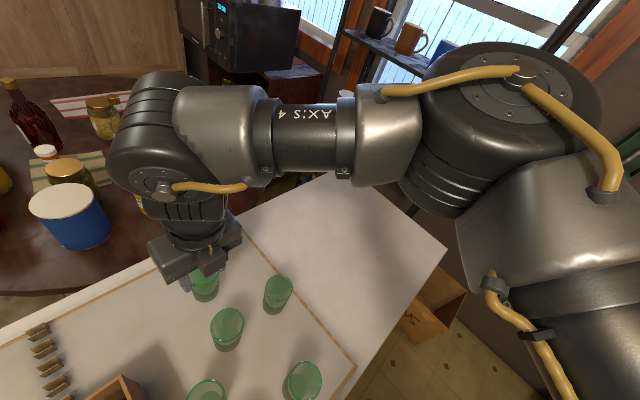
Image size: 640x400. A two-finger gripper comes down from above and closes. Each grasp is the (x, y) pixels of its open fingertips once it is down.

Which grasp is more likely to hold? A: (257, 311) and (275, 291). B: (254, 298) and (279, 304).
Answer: A

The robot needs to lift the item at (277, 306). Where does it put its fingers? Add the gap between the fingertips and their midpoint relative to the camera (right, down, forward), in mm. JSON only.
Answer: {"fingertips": [[258, 294], [289, 313]], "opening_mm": 67, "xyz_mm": [-85, 190, 445]}

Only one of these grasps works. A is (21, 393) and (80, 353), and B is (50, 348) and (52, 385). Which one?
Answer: A

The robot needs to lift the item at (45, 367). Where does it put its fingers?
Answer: [[27, 392], [72, 344]]

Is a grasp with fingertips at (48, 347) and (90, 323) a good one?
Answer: No

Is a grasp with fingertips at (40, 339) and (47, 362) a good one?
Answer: No

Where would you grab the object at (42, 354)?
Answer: [[11, 364], [75, 335]]

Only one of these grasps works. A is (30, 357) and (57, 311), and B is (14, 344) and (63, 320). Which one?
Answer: B

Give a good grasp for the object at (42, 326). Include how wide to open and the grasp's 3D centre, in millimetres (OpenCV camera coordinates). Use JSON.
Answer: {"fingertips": [[23, 334], [56, 331]], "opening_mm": 39, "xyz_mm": [-428, 204, 372]}

